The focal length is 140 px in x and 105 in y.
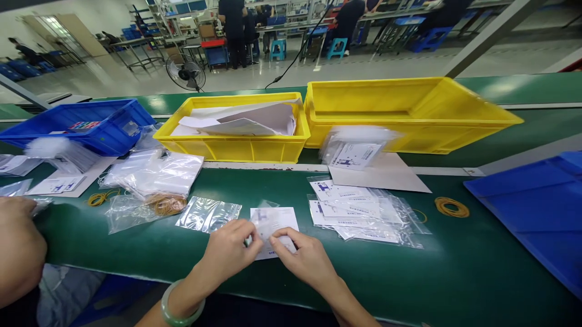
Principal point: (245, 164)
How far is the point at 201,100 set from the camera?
0.63 meters

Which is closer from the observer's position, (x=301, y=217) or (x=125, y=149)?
(x=301, y=217)

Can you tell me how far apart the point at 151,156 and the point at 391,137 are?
77.7 cm

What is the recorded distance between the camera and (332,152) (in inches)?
17.82

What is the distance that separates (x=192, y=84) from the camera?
131.8 cm

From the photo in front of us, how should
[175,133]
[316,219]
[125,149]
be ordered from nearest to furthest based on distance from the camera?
[316,219], [175,133], [125,149]

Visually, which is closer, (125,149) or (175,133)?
(175,133)

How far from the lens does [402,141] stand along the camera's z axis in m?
0.47

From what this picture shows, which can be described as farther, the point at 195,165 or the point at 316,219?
the point at 195,165

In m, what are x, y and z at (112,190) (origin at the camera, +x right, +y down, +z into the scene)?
(-0.480, 0.126, 0.518)

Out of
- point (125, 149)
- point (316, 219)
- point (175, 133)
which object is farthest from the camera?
point (125, 149)

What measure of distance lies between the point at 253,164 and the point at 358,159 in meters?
0.33

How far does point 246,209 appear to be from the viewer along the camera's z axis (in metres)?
0.41

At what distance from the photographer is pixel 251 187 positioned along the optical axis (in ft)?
1.51

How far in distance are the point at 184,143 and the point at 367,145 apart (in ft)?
1.97

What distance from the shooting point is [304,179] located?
0.46 metres

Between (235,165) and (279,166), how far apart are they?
0.528ft

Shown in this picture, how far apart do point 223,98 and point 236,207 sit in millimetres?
578

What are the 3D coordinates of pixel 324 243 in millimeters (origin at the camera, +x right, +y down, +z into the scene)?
(184, 245, 336)

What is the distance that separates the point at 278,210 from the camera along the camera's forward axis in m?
0.40

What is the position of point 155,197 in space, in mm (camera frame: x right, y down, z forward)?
(-273, 134, 433)

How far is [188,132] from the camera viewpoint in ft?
1.56

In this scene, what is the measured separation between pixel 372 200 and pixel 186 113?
735 mm
